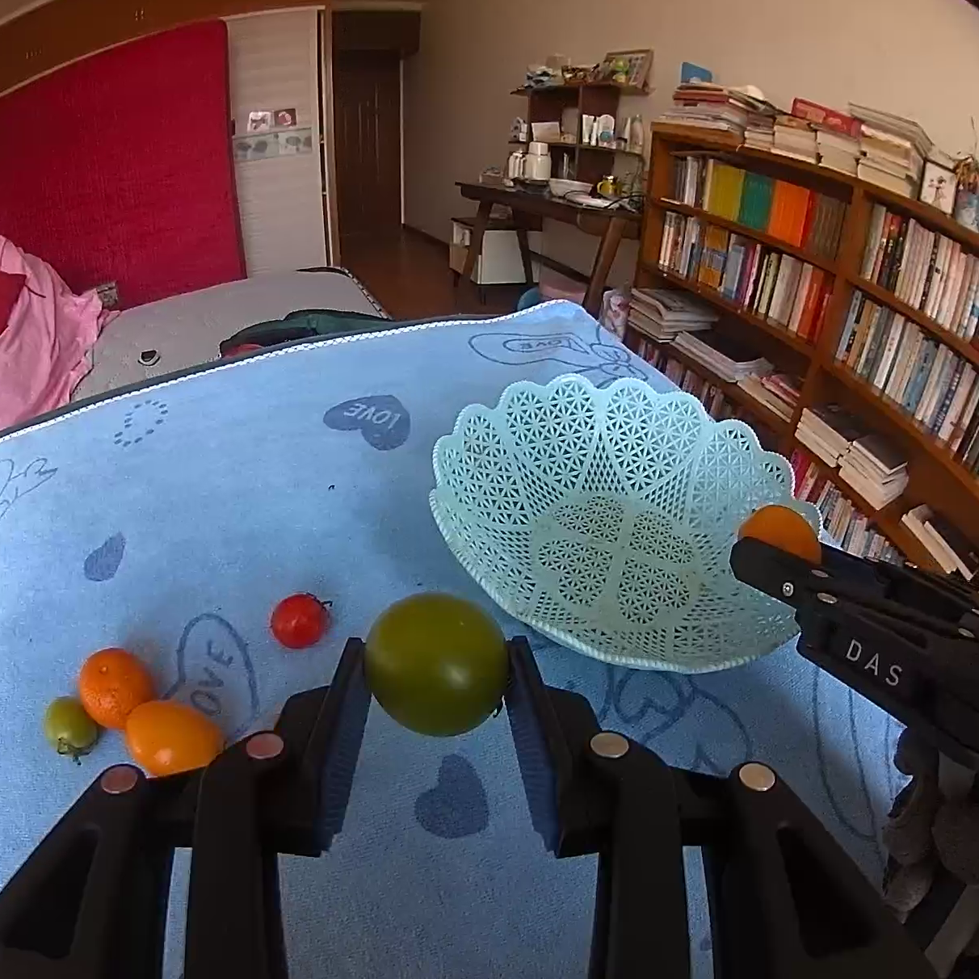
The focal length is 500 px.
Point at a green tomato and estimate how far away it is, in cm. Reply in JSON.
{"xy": [434, 653], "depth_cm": 10.4}
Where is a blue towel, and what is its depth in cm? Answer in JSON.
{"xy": [152, 521], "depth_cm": 28.9}
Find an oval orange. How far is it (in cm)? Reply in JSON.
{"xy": [170, 737], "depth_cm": 16.8}
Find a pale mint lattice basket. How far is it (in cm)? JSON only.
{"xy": [596, 510], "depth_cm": 29.6}
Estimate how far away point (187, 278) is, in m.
2.378
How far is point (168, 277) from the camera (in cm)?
232.3
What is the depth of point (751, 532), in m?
0.180
